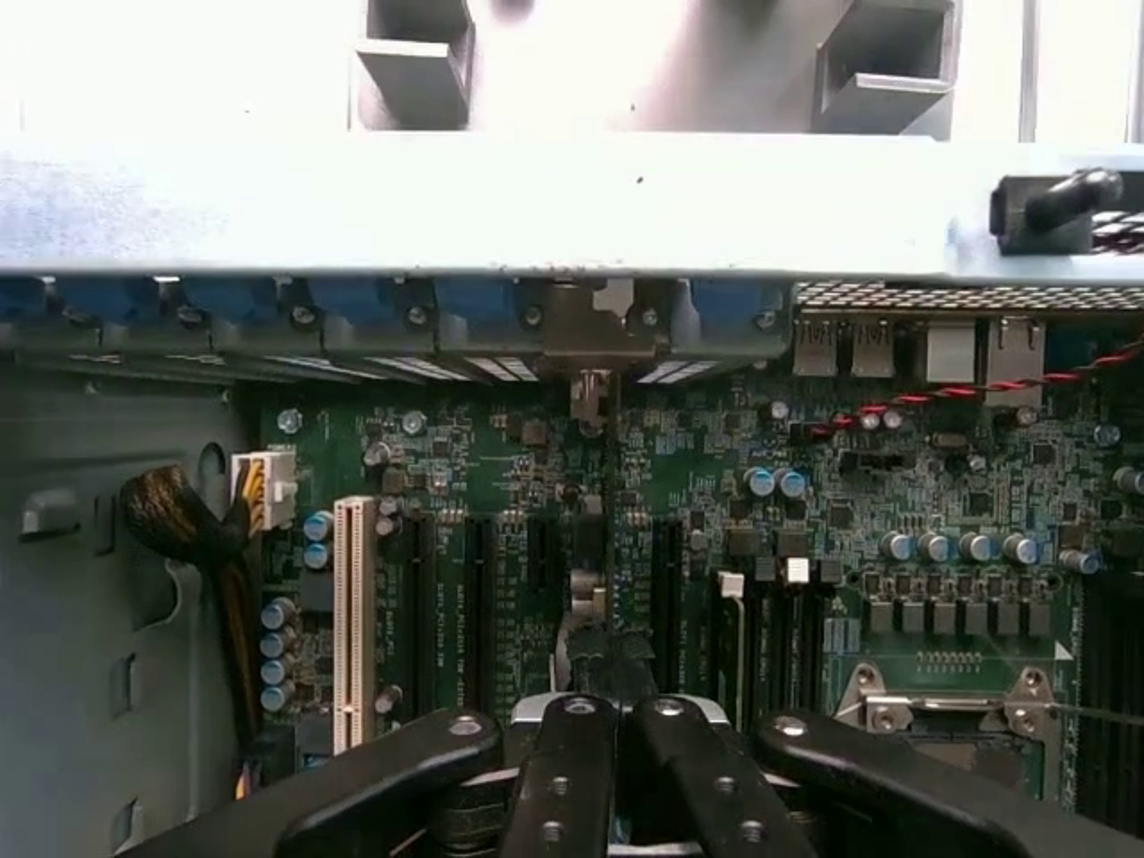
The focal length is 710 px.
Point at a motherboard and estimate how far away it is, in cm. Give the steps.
Position in the image: (876, 571)
Opposite edges: (262, 540), (1082, 586)
Apparent size = sqrt((1082 - 262)^2 + (586 - 540)^2) = 821 px
True size: about 27.4 cm
Distance = focal length * true size / apparent size = 710 * 27.4 / 821 = 23.7 cm
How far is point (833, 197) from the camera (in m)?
0.08
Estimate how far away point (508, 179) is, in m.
0.08
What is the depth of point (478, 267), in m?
0.08
